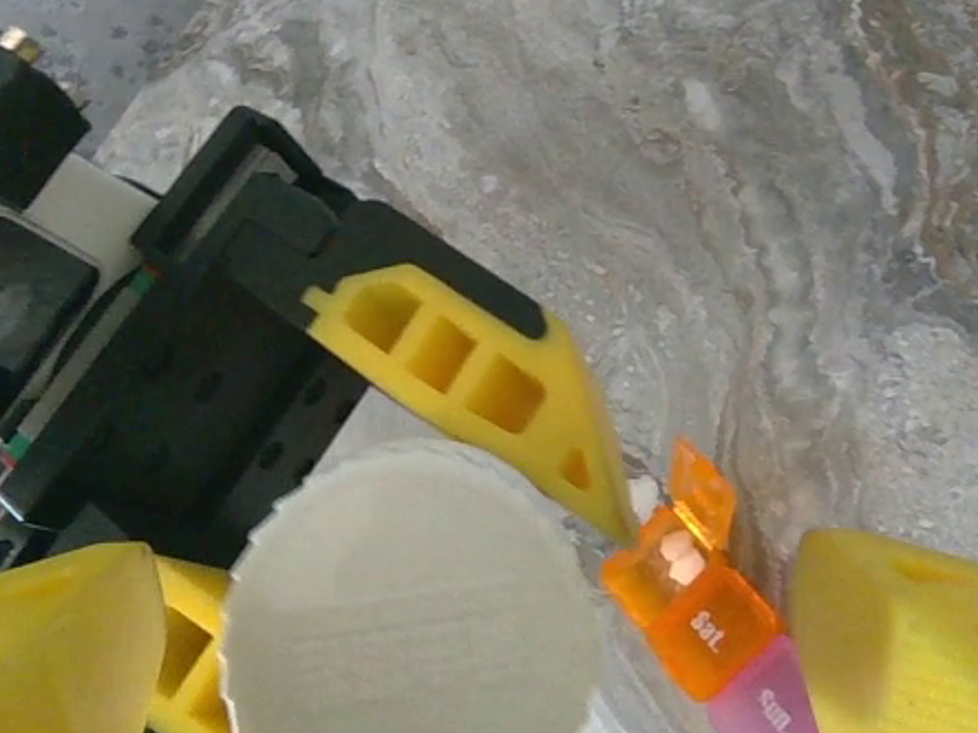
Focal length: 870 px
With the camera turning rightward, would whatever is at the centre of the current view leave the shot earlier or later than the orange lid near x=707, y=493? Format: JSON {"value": "earlier"}
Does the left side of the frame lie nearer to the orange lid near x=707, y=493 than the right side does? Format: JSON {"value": "no"}
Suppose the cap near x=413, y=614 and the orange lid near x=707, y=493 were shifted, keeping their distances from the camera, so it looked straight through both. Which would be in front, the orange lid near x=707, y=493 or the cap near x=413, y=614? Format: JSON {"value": "the cap"}
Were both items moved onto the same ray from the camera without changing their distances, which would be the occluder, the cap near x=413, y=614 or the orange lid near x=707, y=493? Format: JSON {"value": "the cap"}
